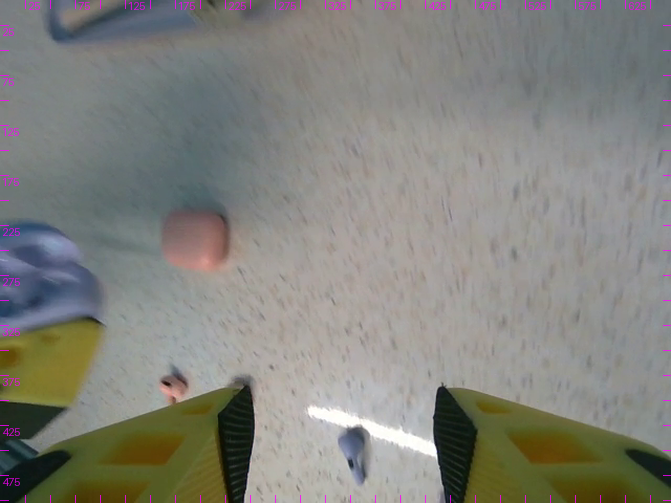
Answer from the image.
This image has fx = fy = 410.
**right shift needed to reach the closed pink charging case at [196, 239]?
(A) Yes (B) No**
(B) No

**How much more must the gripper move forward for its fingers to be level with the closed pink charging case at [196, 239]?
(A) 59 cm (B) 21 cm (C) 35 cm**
(B) 21 cm

